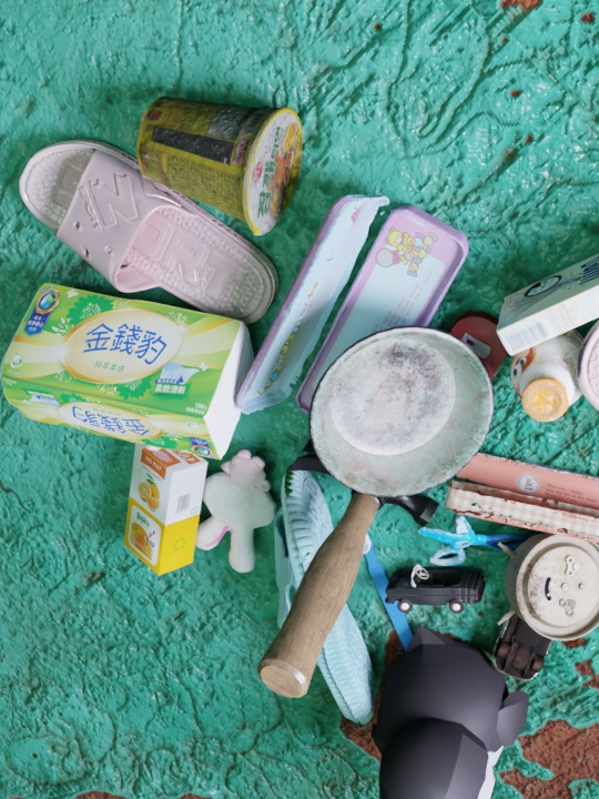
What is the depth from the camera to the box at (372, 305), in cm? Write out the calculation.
Opposite edges: (412, 205), (303, 407)
True size across the view ≈ 19.3 cm
Apparent size = √((412 − 303)² + (407 − 205)²) = 230 px
Focal length ≈ 1020 px
Distance = focal length × true size ÷ apparent size = 1020 × 19.3 ÷ 230 = 85.6 cm
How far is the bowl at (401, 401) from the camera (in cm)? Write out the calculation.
Opposite edges: (310, 412), (493, 412)
True size across the view ≈ 15.4 cm
Apparent size = 493 − 310 = 183 px
Distance = focal length × true size ÷ apparent size = 1020 × 15.4 ÷ 183 = 85.8 cm
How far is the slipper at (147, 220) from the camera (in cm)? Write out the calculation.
Opposite edges: (31, 156), (260, 319)
True size across the view ≈ 23.8 cm
Apparent size = √((260 − 31)² + (319 − 156)²) = 281 px
Distance = focal length × true size ÷ apparent size = 1020 × 23.8 ÷ 281 = 86.4 cm
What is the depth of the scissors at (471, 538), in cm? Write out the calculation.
Opposite edges: (432, 564), (522, 535)
True size across the view ≈ 8.4 cm
Apparent size = √((522 − 432)² + (564 − 535)²) = 95 px
Distance = focal length × true size ÷ apparent size = 1020 × 8.4 ÷ 95 = 90.2 cm
